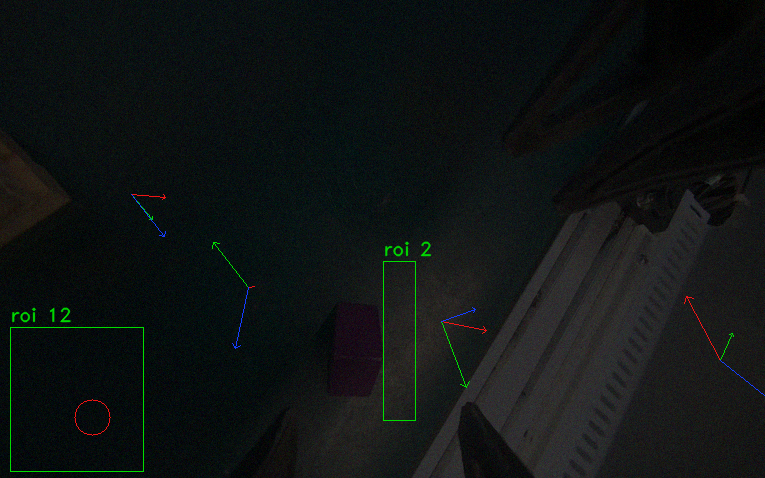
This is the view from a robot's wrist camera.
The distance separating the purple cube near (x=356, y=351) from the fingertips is 59 mm.
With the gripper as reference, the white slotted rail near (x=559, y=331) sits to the right.
